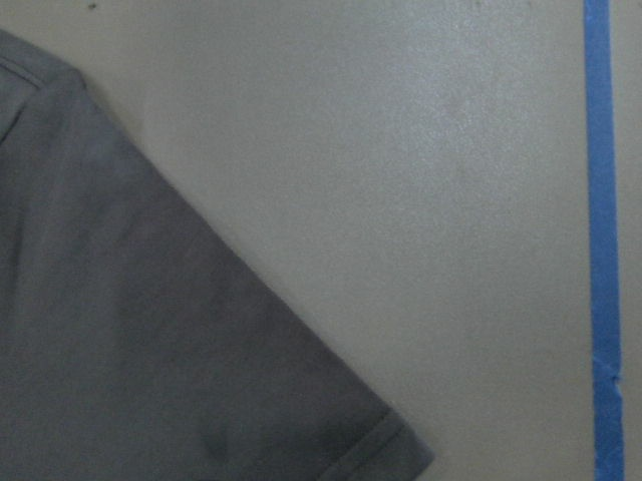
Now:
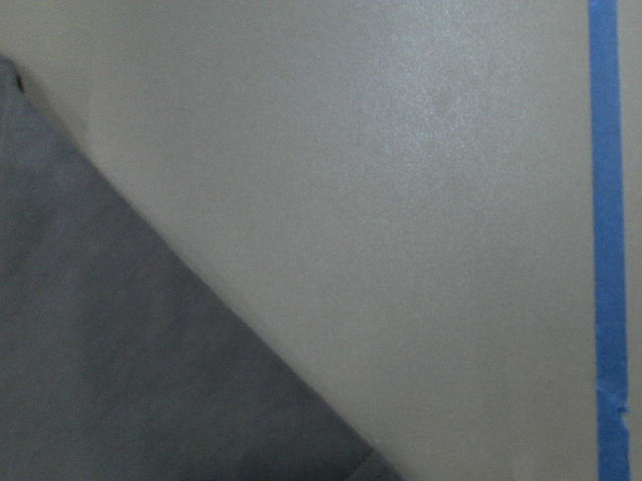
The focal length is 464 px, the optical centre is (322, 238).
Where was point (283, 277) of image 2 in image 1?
[311, 256]
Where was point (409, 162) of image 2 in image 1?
[423, 157]
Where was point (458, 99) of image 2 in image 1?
[467, 102]
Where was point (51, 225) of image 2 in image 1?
[110, 211]
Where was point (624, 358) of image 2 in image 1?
[617, 331]
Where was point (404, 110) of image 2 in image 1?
[419, 112]
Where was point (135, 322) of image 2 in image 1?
[182, 294]
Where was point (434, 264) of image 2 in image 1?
[445, 246]
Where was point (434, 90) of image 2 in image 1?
[446, 95]
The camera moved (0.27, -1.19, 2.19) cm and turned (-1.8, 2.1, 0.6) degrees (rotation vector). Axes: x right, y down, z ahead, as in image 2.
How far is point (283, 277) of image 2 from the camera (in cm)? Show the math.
In image 1: (311, 256)
Lens distortion: small
With the camera's turn undone = (311, 256) rotated by (1.8, -2.1, -0.6) degrees = (294, 242)
Disparity in y = 242 - 277 = -35 px
Pixels from centre = 242 - 238 = 4 px
Depth = (focal length * move down - pixels from centre * move ahead) / disparity = (464 * (-1.19) - 4 * 2.19) / (-35) = (-552.16 - 8.76) / (-35) = -560.92 / (-35) = 16.0 cm
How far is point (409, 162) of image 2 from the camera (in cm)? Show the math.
In image 1: (423, 157)
Lens distortion: small
With the camera's turn undone = (423, 157) rotated by (1.8, -2.1, -0.6) degrees = (405, 142)
Disparity in y = 142 - 162 = -20 px
Pixels from centre = 142 - 238 = -96 px
Depth = (focal length * move down - pixels from centre * move ahead) / disparity = (464 * (-1.19) - (-96) * 2.19) / (-20) = (-552.16 - (-210.24)) / (-20) = -341.92 / (-20) = 17.1 cm
